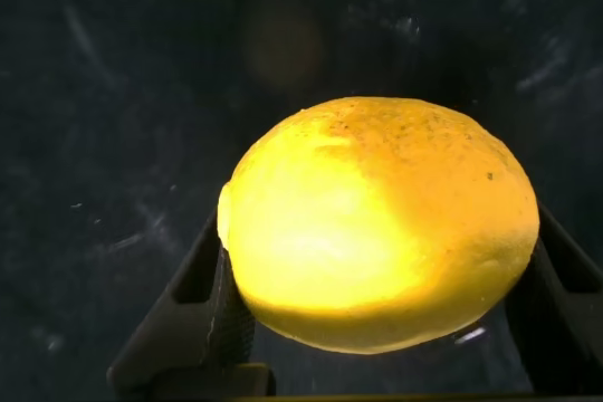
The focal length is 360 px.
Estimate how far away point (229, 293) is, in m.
0.079
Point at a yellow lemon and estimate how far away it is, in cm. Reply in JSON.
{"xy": [377, 211], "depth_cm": 6.5}
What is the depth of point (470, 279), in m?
0.070
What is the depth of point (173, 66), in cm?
11.4
